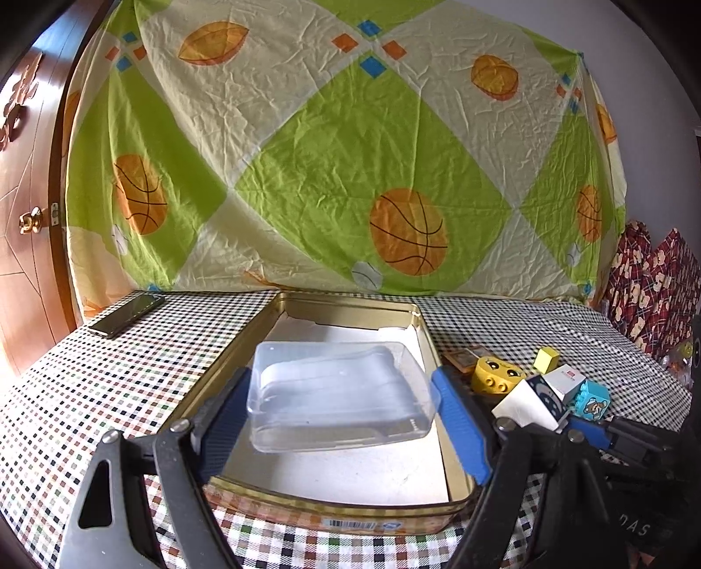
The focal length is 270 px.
how far away is the point at column 379, row 355 from the point at column 331, row 263
Report lengths in inches.
14.8 inches
depth check: the point at column 379, row 355 vs the point at column 526, row 152, which is farther
The point at column 526, row 152
At what distance from the camera does the point at column 331, row 263 appear (inches)?
19.1 inches
I want to know how far the point at column 354, row 82 is from the camera. Report lengths in inches.
13.5 inches
Work out how far the point at column 372, row 339 is from the camera's viewpoint. Report lengths in inches.
14.0 inches
Camera-to-point at column 288, row 267 range (inches)?
19.1 inches
